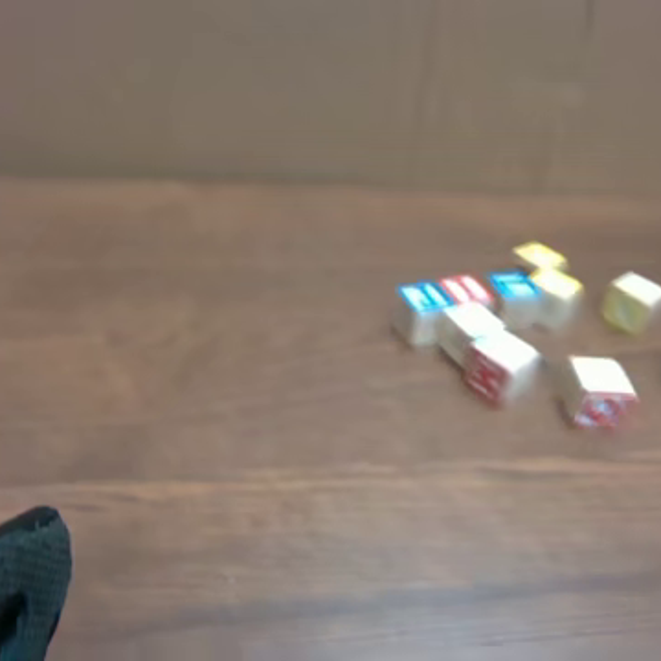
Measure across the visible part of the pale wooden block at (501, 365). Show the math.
Real span ≈ 4.4 cm
Opposite edges: (484, 399), (516, 337)
Span in the image = sqrt((516 - 484)^2 + (399 - 337)^2) = 70 px
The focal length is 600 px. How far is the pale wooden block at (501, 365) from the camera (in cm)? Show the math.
Distance from the camera = focal length * real span / span in the image = 600 * 4.4 / 70 = 37.7 cm
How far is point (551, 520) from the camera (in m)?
0.31
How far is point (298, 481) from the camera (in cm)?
31.0
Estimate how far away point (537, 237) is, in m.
0.57
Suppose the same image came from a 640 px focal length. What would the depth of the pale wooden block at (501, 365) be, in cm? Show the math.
Distance from the camera = focal length * real span / span in the image = 640 * 4.4 / 70 = 40.2 cm
